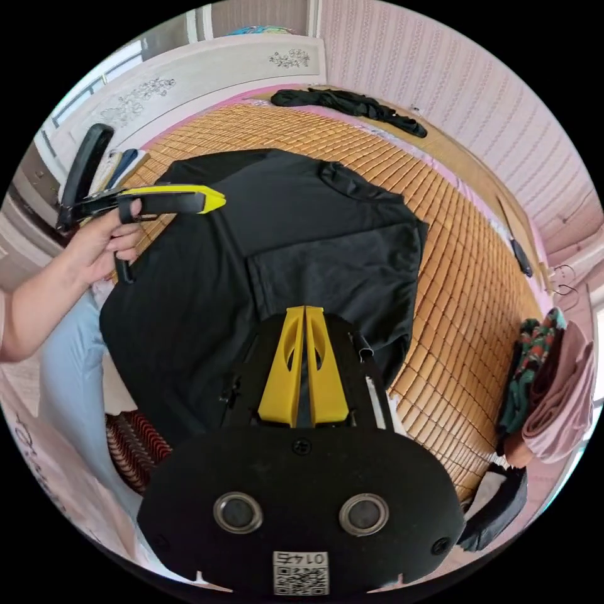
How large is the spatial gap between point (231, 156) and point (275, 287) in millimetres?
342

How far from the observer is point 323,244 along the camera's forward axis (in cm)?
23.8

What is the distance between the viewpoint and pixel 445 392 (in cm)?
19.2

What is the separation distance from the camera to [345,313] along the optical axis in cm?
21.3

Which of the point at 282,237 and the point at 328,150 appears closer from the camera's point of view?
the point at 282,237

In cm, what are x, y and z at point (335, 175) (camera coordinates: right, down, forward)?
(5.9, -24.3, 26.7)

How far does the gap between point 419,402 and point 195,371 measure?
0.296 m

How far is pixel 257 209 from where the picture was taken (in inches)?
9.60

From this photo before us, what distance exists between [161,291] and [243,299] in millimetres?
132

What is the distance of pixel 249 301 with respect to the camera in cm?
20.9

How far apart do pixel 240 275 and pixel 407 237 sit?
0.266 metres

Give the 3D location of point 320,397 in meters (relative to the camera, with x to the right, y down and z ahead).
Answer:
(0.007, 0.034, 0.064)

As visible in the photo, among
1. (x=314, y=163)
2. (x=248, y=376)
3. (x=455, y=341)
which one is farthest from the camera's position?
(x=314, y=163)

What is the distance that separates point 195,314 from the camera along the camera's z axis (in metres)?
0.203

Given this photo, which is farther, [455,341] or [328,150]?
[328,150]

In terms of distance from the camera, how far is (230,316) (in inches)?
8.05

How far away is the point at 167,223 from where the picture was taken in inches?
9.52

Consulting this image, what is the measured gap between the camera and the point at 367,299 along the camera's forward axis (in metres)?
0.220

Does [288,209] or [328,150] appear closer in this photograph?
[288,209]

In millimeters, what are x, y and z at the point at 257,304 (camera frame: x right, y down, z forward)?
(-55, -6, 209)

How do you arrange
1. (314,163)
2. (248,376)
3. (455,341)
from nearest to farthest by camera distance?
1. (248,376)
2. (455,341)
3. (314,163)

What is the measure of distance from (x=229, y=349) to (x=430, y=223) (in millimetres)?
405

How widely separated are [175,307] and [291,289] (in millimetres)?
161
